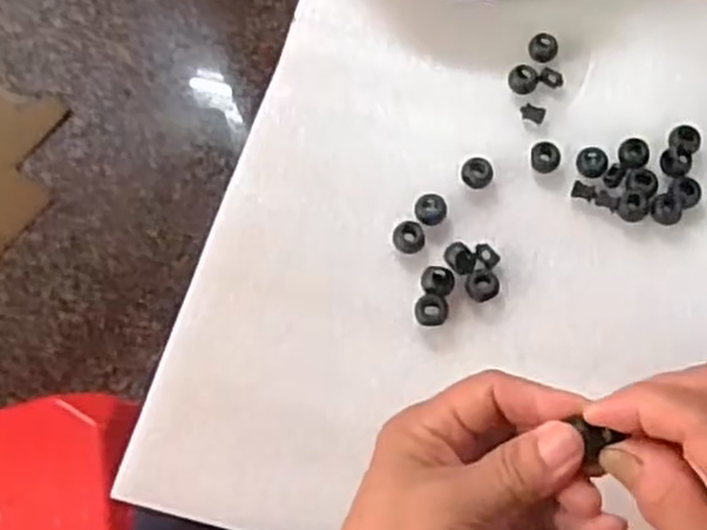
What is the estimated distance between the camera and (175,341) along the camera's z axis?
0.421 m

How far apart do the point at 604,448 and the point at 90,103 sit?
3.297 feet

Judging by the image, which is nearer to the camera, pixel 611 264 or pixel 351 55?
pixel 611 264

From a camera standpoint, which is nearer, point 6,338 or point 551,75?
point 551,75

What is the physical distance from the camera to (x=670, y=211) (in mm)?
431

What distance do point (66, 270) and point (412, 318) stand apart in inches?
29.01

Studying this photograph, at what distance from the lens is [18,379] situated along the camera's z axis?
1.009m

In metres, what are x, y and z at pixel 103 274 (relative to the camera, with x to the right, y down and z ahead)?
(-0.314, 0.011, 1.059)

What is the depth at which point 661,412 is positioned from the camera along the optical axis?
27.0cm

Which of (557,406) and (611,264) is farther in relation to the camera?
(611,264)

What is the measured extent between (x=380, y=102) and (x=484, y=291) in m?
0.134

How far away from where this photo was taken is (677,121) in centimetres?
45.4

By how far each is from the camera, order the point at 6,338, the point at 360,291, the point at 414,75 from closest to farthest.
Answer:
the point at 360,291 → the point at 414,75 → the point at 6,338

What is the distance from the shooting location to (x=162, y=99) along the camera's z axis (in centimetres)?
115.6

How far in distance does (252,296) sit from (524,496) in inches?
7.73

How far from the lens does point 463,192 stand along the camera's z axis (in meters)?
0.457

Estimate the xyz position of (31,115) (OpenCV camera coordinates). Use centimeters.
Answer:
(-43.7, -20.5, 113.4)

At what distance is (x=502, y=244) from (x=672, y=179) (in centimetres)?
10.3

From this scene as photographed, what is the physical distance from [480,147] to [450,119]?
1.02 inches

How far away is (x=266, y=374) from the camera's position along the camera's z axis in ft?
1.385

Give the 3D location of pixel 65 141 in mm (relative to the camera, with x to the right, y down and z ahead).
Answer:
(-387, -168, 1122)

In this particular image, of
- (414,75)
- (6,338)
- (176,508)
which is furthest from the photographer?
(6,338)

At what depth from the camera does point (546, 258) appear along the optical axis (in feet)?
1.429
